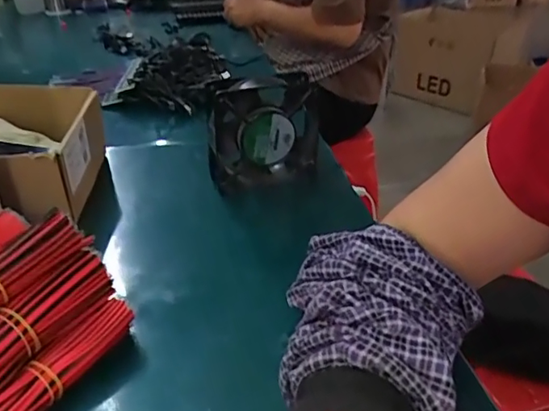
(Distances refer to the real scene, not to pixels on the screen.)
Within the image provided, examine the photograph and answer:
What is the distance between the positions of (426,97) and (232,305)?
2447mm

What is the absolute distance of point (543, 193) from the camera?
296 millimetres

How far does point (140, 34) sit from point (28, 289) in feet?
3.281

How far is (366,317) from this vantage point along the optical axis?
1.030ft

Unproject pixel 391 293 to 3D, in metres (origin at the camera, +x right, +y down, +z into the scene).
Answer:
(0.074, 0.055, 0.333)

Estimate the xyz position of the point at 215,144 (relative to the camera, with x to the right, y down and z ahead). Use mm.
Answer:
(-65, -66, 580)

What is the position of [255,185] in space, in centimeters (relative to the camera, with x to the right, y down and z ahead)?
(-2.2, -2.3, 61.1)

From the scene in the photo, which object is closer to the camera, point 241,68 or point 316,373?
point 316,373

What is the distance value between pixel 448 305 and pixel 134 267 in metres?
0.285

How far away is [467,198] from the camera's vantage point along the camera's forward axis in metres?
0.349

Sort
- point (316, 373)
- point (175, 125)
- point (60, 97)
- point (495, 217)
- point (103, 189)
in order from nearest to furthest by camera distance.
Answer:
point (316, 373)
point (495, 217)
point (60, 97)
point (175, 125)
point (103, 189)

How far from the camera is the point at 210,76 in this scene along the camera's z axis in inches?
32.49

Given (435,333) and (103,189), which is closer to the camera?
(435,333)

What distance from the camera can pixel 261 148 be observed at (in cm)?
58.5

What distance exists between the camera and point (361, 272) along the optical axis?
348mm

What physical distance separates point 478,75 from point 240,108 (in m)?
2.345

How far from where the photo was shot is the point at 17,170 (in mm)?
531

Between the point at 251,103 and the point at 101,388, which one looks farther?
the point at 251,103

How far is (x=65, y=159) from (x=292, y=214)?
0.266 m

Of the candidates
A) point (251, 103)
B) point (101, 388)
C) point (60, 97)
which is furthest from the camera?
point (60, 97)

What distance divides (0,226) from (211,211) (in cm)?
25.3

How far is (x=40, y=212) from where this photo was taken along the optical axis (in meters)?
0.587

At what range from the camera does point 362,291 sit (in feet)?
1.123
